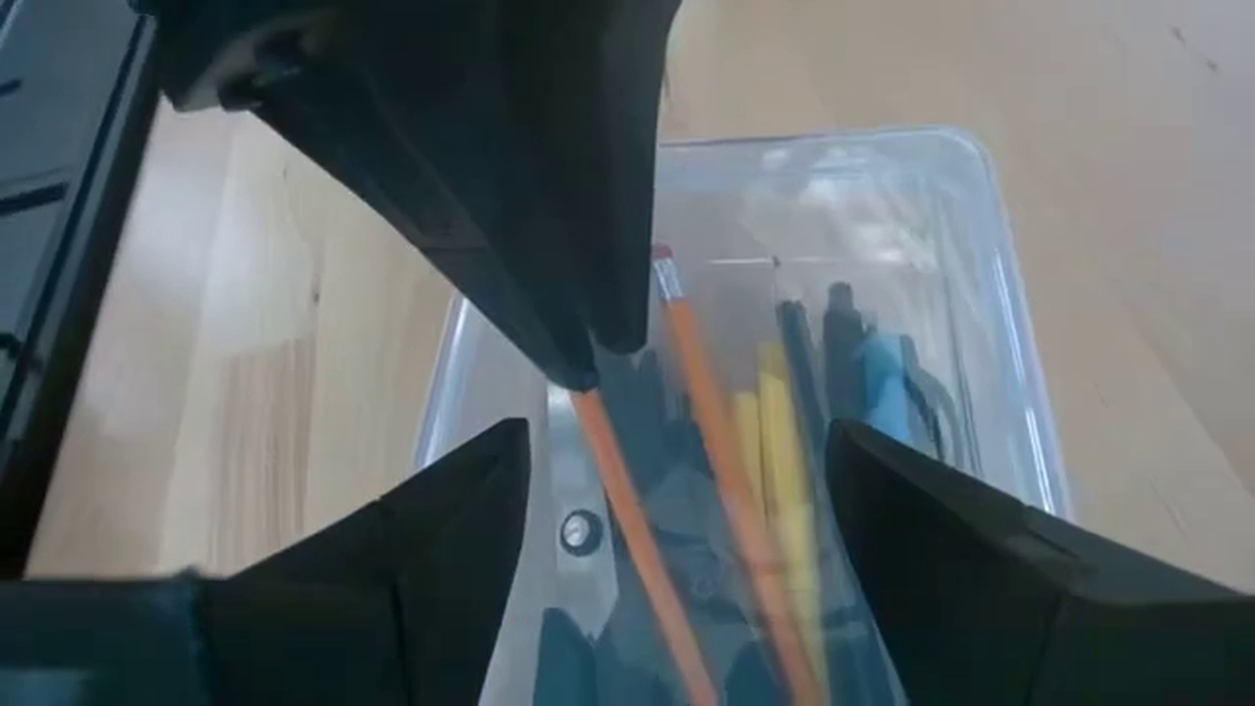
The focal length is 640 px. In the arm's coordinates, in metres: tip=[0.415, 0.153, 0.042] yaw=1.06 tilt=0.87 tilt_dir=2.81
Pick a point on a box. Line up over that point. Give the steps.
Box: pixel (667, 608)
Going straight down, the gripper lands at: (709, 516)
Gap right in the picture ~ -0.010 m
Gap up in the picture ~ -0.018 m
Picture right, in the arm's axes = (cos(yaw), sin(yaw)) = (cos(1.06), sin(1.06)) = (0.489, 0.872)
Picture up, in the arm's axes = (-sin(yaw), cos(yaw)) = (-0.872, 0.489)
Move = gap right * picture right + gap up * picture up = -0.010 * (0.489, 0.872) + (-0.018) * (-0.872, 0.489) = (0.011, -0.018) m
New position = tip + move = (0.415, 0.153) + (0.011, -0.018) = (0.426, 0.135) m
Length of the move = sqrt(0.011**2 + (-0.018)**2) = 0.021 m
Lined up before moving (within 0.02 m)? 0.021 >= 0.02, so no
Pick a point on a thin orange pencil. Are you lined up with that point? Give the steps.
Thin orange pencil: pixel (638, 530)
Going straight down, the gripper lands at: (709, 516)
Gap right in the picture ~ -0.016 m
Gap up in the picture ~ -0.002 m
Picture right, in the arm's axes = (cos(yaw), sin(yaw)) = (cos(1.06), sin(1.06)) = (0.489, 0.872)
Picture up, in the arm's axes = (-sin(yaw), cos(yaw)) = (-0.872, 0.489)
Move = gap right * picture right + gap up * picture up = -0.016 * (0.489, 0.872) + (-0.002) * (-0.872, 0.489) = (-0.006, -0.015) m
New position = tip + move = (0.415, 0.153) + (-0.006, -0.015) = (0.409, 0.138) m
Length of the move = sqrt((-0.006)**2 + (-0.015)**2) = 0.016 m
Lined up (within 0.02 m)? 0.016 < 0.02, so yes
